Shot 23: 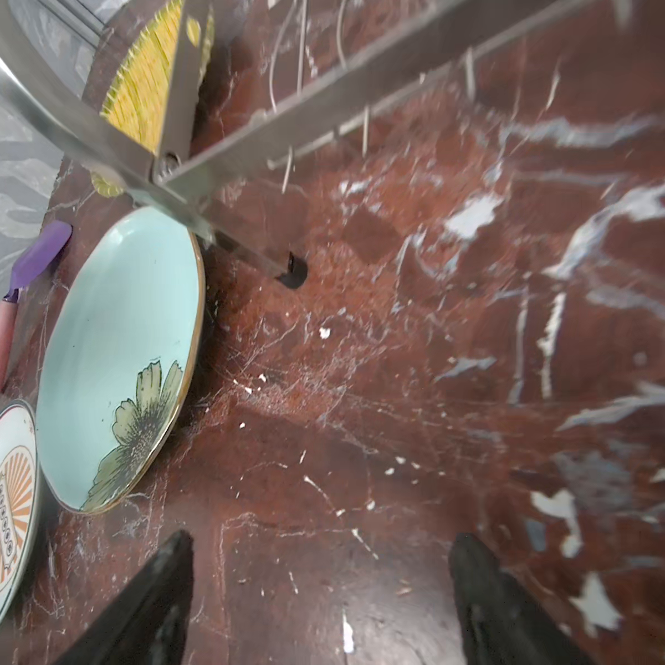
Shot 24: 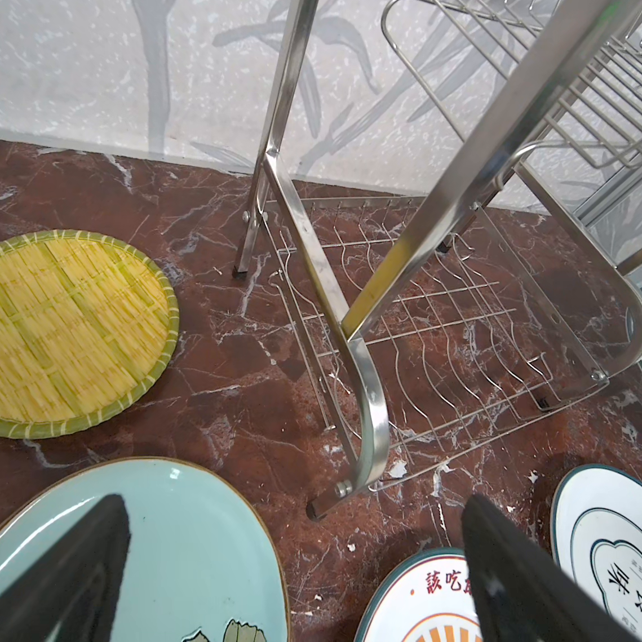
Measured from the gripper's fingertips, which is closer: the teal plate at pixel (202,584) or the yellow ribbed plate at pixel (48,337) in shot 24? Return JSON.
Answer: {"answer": "teal plate"}
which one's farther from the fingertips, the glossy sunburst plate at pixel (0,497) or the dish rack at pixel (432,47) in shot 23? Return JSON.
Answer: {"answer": "glossy sunburst plate"}
